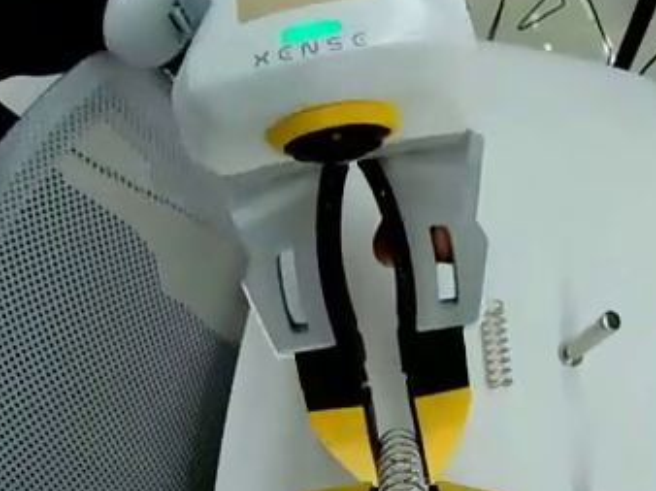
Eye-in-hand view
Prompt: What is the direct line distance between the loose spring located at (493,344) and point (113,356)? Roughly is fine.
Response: Close to 22cm.

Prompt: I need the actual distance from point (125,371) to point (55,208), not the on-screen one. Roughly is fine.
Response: Roughly 10cm.

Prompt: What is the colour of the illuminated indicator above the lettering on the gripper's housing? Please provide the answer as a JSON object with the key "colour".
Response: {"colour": "green"}

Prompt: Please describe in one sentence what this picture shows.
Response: A gripper with a white housing and black and yellow fingertips holds a metal coil spring above a white surface, on which another spring and a metallic cylindrical part are placed, with a grey perforated surface to the left.

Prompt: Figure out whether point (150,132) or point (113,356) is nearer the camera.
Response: Point (113,356) is closer to the camera.

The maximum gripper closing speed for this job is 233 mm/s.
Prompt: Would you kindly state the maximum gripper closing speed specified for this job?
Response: The maximum gripper closing speed is 233 mm/s.

